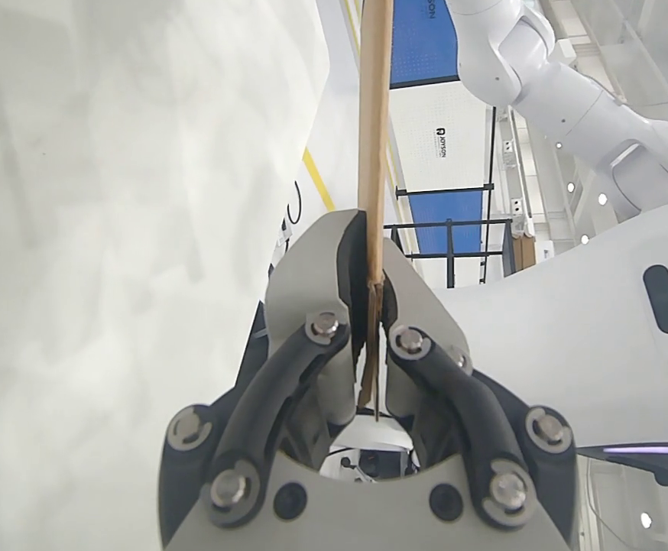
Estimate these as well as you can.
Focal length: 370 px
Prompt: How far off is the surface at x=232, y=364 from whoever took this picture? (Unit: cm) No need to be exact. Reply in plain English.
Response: The z-distance from the camera to the surface at x=232, y=364 is 36cm.

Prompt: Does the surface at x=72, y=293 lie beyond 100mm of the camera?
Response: Yes.

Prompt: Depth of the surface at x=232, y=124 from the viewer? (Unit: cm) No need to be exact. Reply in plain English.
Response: Measured from the camera, the surface at x=232, y=124 is 36cm away.

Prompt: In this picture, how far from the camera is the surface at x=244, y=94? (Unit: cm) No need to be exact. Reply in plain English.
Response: The surface at x=244, y=94 has a depth from the camera of 38cm.

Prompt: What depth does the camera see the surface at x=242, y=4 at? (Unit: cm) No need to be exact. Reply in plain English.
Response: The depth of the surface at x=242, y=4 is 36cm.

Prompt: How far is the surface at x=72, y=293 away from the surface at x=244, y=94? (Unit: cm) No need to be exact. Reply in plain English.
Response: In the real scene, the surface at x=72, y=293 and the surface at x=244, y=94 are separated by 26cm, point to point.

